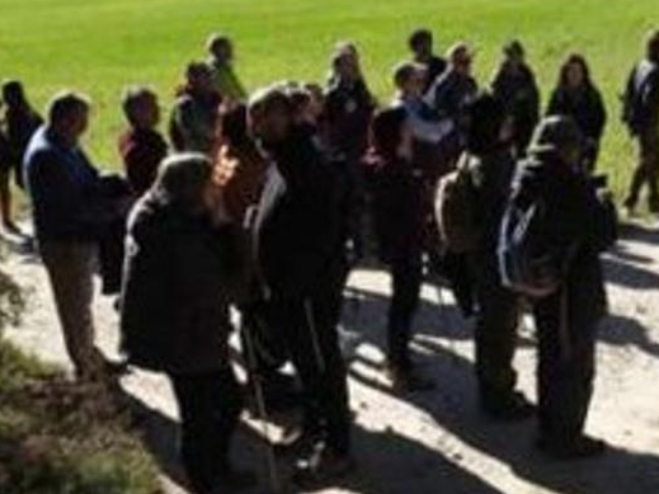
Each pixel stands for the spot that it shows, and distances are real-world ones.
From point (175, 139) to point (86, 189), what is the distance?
2.88 m

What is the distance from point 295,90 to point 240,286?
143 cm

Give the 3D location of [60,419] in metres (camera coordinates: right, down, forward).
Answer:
(-1.89, 1.23, 9.94)

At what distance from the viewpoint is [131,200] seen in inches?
414

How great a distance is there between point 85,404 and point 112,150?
17.9 meters

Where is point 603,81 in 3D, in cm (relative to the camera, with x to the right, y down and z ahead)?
(734, -444, 3648)

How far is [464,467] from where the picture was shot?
8718 mm

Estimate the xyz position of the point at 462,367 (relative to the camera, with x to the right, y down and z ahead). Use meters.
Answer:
(1.05, 0.95, 10.78)

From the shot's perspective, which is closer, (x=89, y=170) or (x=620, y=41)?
(x=89, y=170)

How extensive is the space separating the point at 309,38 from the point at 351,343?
4448 cm

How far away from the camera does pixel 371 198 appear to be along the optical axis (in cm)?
1024

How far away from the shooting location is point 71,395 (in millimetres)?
10293

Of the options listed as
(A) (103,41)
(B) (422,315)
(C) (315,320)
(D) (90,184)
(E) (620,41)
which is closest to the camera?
(C) (315,320)

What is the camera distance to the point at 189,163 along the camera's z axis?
25.4 ft

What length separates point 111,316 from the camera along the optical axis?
42.9ft

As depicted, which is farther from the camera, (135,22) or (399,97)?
(135,22)

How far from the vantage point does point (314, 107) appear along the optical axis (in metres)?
9.89

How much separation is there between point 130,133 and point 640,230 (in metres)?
6.66

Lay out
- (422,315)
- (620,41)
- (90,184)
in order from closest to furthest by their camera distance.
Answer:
(90,184) < (422,315) < (620,41)

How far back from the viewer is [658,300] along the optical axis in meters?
12.4

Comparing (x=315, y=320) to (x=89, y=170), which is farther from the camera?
(x=89, y=170)

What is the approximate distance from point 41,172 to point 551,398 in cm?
403

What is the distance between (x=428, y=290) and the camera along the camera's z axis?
43.4ft
